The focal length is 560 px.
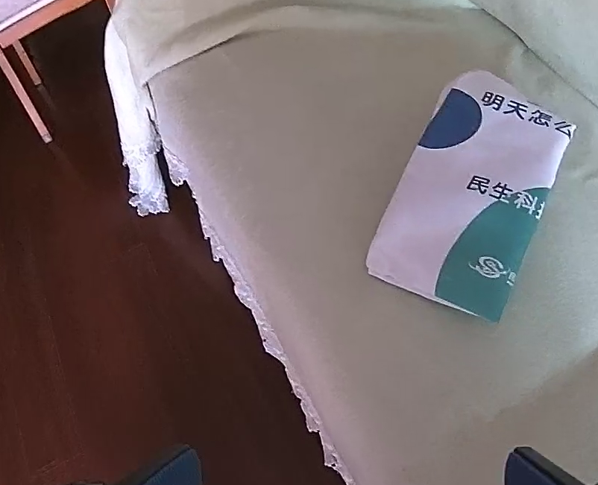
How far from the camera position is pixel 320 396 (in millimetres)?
538

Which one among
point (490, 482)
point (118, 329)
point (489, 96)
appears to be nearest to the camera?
point (490, 482)

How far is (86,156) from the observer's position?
1.559 meters

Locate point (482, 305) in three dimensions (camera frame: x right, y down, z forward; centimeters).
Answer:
(18.2, 6.0, 53.2)

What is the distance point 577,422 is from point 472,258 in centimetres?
19.4

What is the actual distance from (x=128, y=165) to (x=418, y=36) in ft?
2.338

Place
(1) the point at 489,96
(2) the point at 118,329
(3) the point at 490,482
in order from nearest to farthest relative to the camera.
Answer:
1. (3) the point at 490,482
2. (1) the point at 489,96
3. (2) the point at 118,329

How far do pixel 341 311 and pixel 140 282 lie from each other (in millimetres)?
825

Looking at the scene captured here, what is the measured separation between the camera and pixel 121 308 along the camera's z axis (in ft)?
4.100

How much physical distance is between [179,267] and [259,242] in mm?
687

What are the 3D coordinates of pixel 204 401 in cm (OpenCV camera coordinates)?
(-19.6, 31.8, 109.2)

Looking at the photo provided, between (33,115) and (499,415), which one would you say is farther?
(33,115)

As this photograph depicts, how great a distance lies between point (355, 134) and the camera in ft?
2.312

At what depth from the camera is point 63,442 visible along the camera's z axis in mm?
1084

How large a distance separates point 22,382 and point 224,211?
823 millimetres

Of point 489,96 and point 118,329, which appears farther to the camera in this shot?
point 118,329

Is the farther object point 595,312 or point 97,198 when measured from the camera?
point 97,198

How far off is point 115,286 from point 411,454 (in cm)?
98.1

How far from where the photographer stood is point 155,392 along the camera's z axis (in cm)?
112.1

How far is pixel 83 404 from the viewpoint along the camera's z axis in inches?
44.43

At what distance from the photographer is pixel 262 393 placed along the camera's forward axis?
1.084 m

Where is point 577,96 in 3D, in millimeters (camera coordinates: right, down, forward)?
(382, -220, 702)

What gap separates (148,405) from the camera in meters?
1.107
